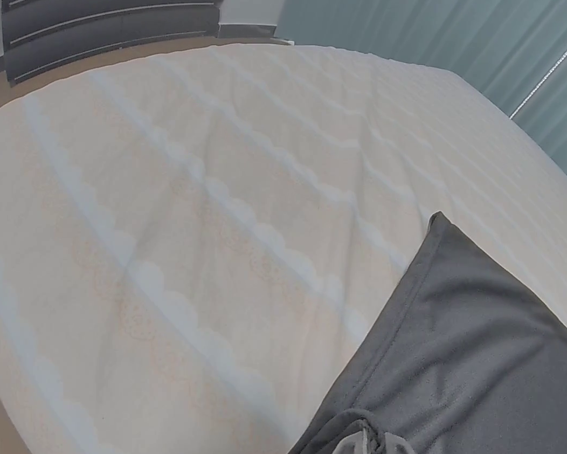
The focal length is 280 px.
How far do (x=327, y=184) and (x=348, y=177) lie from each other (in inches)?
1.03

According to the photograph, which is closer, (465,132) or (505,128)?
(465,132)

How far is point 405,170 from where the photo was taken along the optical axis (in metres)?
0.30

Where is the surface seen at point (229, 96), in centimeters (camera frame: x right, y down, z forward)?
(-6.4, -14.2, 31.3)

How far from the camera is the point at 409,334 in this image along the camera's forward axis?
0.17 metres

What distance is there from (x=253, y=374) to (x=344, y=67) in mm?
530

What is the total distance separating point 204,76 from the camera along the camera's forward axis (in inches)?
13.07

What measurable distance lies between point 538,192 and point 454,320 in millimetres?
512

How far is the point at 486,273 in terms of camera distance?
8.47 inches

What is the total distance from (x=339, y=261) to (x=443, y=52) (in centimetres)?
160.5

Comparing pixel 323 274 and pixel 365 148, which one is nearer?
pixel 323 274

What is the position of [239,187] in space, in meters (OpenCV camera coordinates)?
(-0.034, -0.030, 0.224)

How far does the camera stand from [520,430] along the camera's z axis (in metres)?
0.12

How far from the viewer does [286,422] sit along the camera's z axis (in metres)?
0.12

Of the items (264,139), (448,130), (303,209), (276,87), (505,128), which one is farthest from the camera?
(505,128)

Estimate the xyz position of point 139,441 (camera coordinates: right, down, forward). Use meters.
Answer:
(-0.075, 0.092, 0.106)

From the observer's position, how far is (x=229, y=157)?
246 millimetres

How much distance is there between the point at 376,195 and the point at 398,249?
0.06m

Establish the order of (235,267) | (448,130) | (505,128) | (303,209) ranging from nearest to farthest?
(235,267) < (303,209) < (448,130) < (505,128)

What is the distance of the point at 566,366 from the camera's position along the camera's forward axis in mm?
167

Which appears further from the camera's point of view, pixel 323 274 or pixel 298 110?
pixel 298 110

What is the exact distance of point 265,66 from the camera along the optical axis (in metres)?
0.39

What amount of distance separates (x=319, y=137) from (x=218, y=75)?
15.2cm
